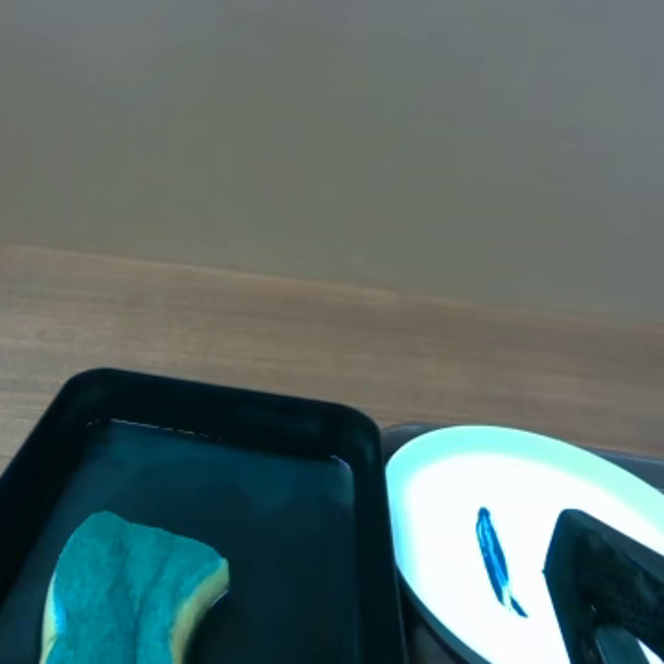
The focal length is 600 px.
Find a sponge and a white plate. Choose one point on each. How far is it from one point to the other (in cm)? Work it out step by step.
Sponge: pixel (142, 580), depth: about 25.0 cm
White plate: pixel (465, 469), depth: about 36.9 cm
Gap in the image plane: about 17.9 cm
Depth gap = 36.9 - 25.0 = 11.9 cm
Distance = sqrt(gap in the image plane^2 + depth gap^2) = sqrt(17.9^2 + 11.9^2) = 21.5 cm
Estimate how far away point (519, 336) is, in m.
0.557
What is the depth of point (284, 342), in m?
0.501
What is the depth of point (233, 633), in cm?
26.4
